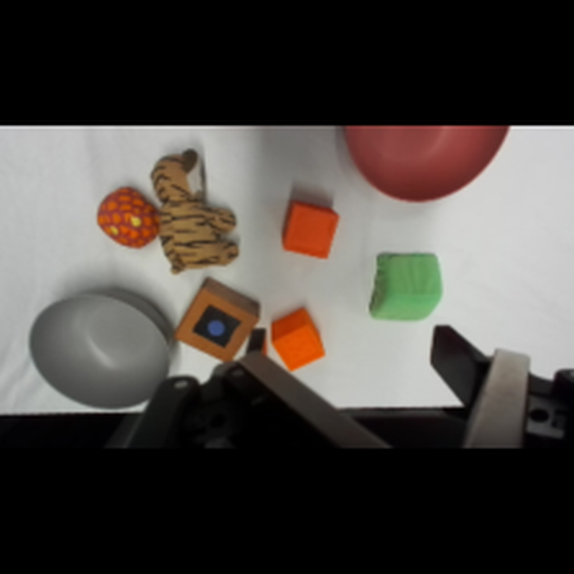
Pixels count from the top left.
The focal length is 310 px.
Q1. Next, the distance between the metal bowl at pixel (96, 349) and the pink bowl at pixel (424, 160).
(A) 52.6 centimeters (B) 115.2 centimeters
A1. (A)

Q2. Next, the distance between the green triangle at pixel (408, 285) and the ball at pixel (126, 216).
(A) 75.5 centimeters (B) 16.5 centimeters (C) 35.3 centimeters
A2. (C)

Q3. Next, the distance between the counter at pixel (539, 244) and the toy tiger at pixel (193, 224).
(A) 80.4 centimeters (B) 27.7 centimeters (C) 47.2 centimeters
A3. (C)

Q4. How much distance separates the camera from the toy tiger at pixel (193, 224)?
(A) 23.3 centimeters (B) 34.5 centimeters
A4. (B)

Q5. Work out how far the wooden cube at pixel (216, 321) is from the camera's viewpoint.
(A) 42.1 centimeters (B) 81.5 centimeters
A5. (A)

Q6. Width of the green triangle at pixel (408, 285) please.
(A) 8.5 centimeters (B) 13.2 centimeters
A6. (A)

